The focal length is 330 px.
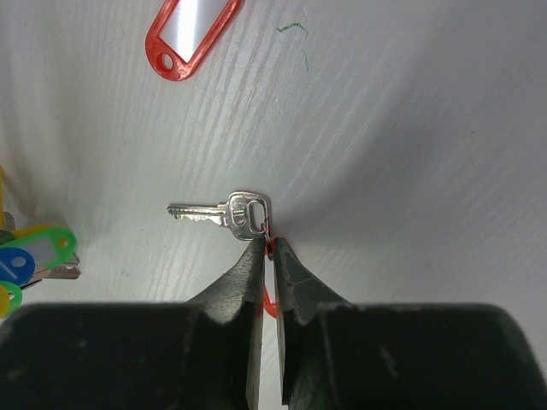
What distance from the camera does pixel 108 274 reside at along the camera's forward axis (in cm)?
19.8

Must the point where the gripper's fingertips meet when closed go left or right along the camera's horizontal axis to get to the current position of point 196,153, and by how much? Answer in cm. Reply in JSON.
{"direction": "left", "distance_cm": 3.2}

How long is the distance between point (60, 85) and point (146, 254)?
0.300 feet

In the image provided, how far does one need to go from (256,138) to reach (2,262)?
137 millimetres

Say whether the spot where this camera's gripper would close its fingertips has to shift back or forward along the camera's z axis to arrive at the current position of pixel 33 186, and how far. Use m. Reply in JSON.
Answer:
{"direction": "forward", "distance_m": 0.034}

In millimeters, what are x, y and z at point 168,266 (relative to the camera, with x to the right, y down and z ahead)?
(-57, 33, 182)

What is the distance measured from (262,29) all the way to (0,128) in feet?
0.491

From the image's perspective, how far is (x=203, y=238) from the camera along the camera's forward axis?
167 millimetres

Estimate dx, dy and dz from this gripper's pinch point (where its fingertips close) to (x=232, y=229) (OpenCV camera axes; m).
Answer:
(-0.017, -0.006, 0.010)

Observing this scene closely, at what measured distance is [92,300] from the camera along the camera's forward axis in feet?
0.702

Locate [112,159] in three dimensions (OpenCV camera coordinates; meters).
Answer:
(-0.078, -0.023, 0.161)

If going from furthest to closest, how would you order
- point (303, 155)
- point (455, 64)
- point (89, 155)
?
point (89, 155) → point (303, 155) → point (455, 64)

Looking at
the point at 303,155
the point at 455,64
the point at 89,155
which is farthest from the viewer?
the point at 89,155

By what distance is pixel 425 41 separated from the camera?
0.107 meters

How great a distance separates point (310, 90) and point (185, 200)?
0.078m

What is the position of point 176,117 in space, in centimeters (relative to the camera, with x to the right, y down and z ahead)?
(-4.1, -3.8, 14.2)

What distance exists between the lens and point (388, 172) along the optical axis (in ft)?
0.422

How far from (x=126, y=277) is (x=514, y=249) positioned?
194 mm

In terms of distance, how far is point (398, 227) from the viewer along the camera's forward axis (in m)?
0.137

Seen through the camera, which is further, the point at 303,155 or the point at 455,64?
the point at 303,155

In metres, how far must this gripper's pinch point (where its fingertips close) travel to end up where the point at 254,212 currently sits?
0.016

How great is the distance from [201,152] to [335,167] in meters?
0.058

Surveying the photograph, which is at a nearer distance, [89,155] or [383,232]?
[383,232]

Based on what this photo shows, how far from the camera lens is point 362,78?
0.383 ft

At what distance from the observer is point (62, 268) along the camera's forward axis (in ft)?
0.668

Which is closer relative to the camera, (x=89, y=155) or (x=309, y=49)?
(x=309, y=49)

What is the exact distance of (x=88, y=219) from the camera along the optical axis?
18.3 cm
